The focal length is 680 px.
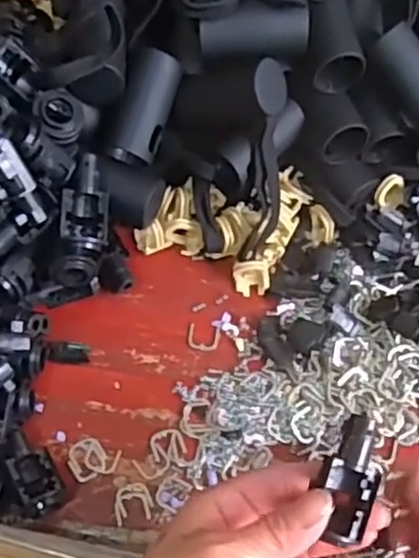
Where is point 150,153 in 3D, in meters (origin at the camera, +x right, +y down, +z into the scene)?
(-0.035, -0.072, 0.415)

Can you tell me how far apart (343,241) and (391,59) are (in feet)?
0.354

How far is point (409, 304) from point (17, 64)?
265mm

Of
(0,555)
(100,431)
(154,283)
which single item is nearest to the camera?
(0,555)

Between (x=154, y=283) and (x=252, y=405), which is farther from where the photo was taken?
(x=154, y=283)

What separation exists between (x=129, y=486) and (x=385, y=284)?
20.0 cm

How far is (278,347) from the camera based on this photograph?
0.411 meters

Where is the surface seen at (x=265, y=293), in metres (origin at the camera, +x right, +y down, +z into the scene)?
(0.035, 0.011, 0.432)

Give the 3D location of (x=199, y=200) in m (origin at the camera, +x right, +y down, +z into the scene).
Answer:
(-0.006, -0.046, 0.424)

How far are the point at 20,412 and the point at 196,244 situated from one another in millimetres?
156

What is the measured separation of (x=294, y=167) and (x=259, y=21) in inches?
3.83

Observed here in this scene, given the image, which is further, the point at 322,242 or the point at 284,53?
the point at 322,242

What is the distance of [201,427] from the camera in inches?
15.31

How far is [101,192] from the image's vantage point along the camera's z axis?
391mm

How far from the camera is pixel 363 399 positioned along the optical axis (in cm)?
39.5

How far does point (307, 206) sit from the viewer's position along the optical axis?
1.471 ft

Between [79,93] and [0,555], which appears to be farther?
[79,93]

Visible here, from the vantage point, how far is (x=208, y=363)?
0.411 m

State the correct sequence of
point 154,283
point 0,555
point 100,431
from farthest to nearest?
1. point 154,283
2. point 100,431
3. point 0,555

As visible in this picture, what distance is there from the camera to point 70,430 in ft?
1.268

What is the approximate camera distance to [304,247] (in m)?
0.448

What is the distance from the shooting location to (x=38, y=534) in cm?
34.7

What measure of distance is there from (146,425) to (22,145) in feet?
0.552
